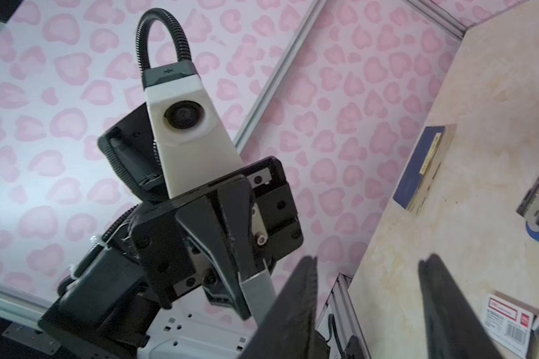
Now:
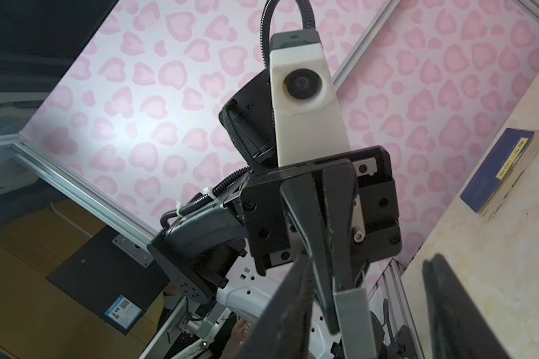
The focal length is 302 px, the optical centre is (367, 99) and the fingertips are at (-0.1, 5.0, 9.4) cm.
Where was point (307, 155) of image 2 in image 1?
[200, 180]
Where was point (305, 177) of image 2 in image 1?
[200, 200]
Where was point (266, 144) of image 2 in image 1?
[154, 172]
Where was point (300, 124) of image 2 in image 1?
[188, 152]
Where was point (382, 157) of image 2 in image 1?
[274, 165]
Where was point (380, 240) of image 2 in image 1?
[283, 238]
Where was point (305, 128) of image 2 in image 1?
[193, 155]
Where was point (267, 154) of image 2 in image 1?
[155, 182]
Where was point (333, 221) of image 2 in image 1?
[233, 231]
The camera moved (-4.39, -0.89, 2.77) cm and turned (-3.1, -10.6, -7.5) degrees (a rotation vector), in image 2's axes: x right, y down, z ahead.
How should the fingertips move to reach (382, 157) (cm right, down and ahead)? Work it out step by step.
In image 1: (274, 165)
Lens distortion: small
With the camera's turn undone = (274, 165) rotated by (3.1, 10.6, 7.5) degrees = (327, 137)
Disparity in x = 327 - 382 = -55 px
Pixels from centre = 327 - 367 = -40 px
Depth = (focal length × move right - pixels from centre × move ahead) / disparity = (302 × (-4.39) - (-40) × 2.77) / (-55) = (-1325.78 - (-110.8)) / (-55) = -1214.98 / (-55) = 22.1 cm
Right of the camera ≈ 1.1 cm
Down from the camera ≈ 4.0 cm
Offset = (right, down, depth) - fingertips = (1.1, 4.0, 22.1) - (-0.1, 5.0, 9.4) = (1.2, -1.0, 12.7) cm
Is that point where the fingertips would close? no
